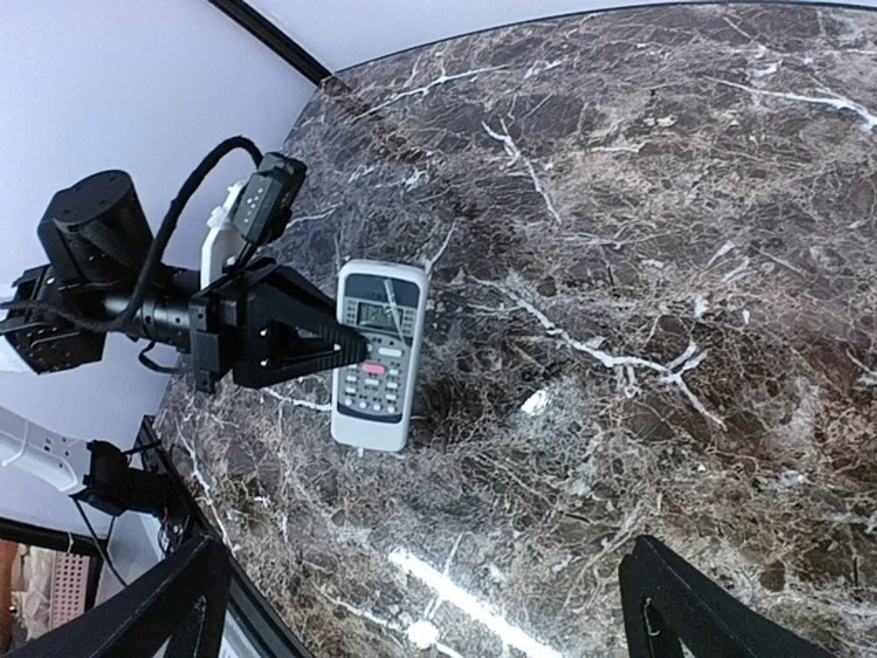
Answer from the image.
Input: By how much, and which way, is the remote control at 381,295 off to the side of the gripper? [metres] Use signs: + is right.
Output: -0.028
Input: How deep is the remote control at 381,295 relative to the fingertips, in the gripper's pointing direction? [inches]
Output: 8.1
